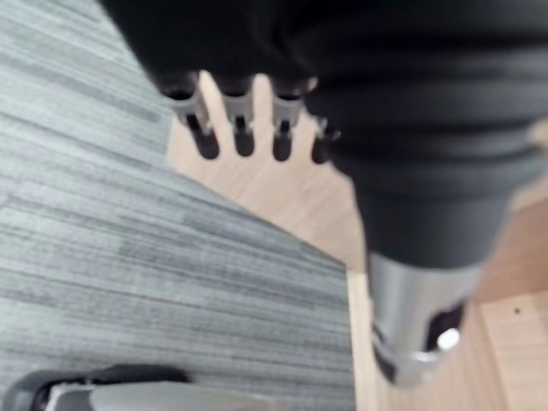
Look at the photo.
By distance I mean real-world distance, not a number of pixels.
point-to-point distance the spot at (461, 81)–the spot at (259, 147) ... 31.8 centimeters
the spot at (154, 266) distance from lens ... 40.7 centimeters
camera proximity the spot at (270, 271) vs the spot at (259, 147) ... the spot at (259, 147)
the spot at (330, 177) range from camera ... 35.3 centimeters
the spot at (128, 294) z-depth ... 37.5 centimeters
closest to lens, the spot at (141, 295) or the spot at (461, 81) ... the spot at (461, 81)
